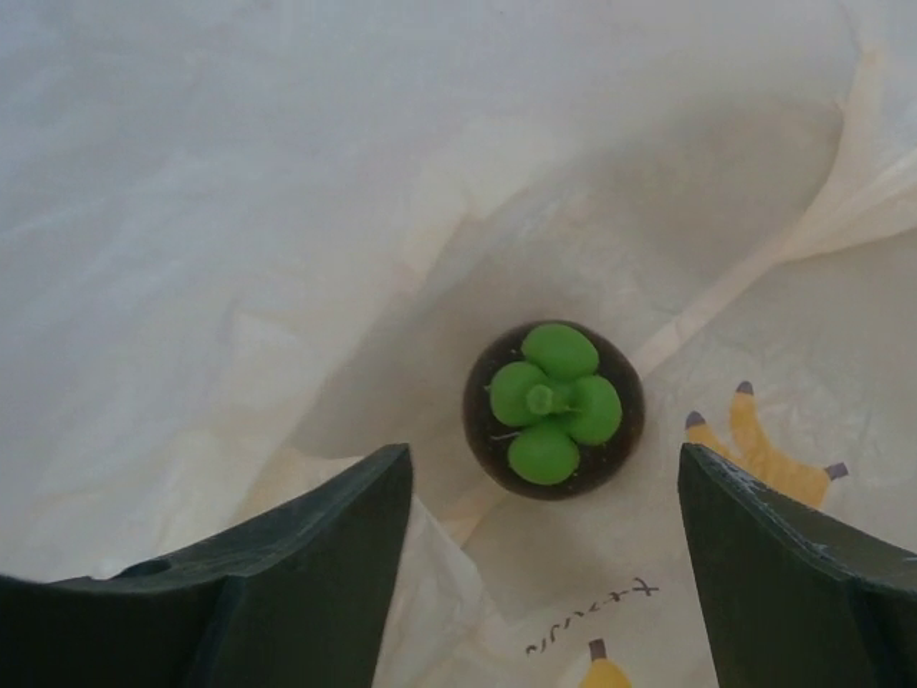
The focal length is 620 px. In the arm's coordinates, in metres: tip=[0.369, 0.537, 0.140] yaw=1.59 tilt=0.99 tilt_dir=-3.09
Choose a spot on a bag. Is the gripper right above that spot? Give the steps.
Bag: pixel (272, 194)
Spot straight below the gripper: (554, 463)
Offset right in the image: about -0.124 m
Offset up in the image: about 0.115 m
Image right, in the arm's axes = (cos(yaw), sin(yaw)) = (cos(1.59), sin(1.59)) = (-0.019, 1.000)
Image up, in the arm's axes = (-sin(yaw), cos(yaw)) = (-1.000, -0.019)
Move = offset right * image right + offset up * image up = -0.124 * (-0.019, 1.000) + 0.115 * (-1.000, -0.019) = (-0.113, -0.126) m
New position = tip + move = (0.369, 0.537) + (-0.113, -0.126) = (0.256, 0.411) m
Distance to move = sqrt((-0.113)^2 + (-0.126)^2) = 0.169 m
Lined up (within 0.02 m)? 0.169 >= 0.02, so no
